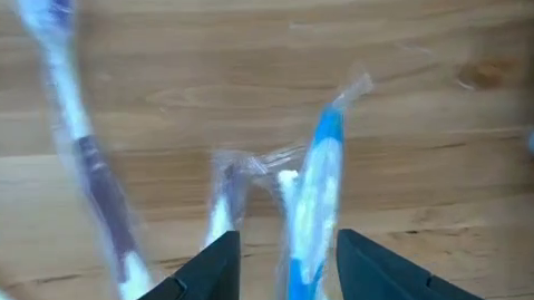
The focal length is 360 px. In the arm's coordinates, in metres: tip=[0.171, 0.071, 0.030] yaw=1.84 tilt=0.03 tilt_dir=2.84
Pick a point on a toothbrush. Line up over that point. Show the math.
Toothbrush: at (313, 210)
Where the gripper would land: (284, 190)
Offset right in the picture ≈ 0.010 m
Offset up in the picture ≈ -0.004 m
Picture right, in the arm's axes = (cos(yaw), sin(yaw)) = (cos(1.84), sin(1.84)) = (-0.266, 0.964)
Picture up, in the arm's axes = (-sin(yaw), cos(yaw)) = (-0.964, -0.266)
Move = offset right · picture right + offset up · picture up = 0.010 · (-0.266, 0.964) + (-0.004) · (-0.964, -0.266) = (0.001, 0.011) m
New position = tip + move = (0.171, 0.071) + (0.001, 0.011) = (0.172, 0.082) m
Length of the move = √(0.001² + 0.011²) = 0.011 m
Lined up to begin with (within 0.02 m)? 0.011 < 0.02, so yes
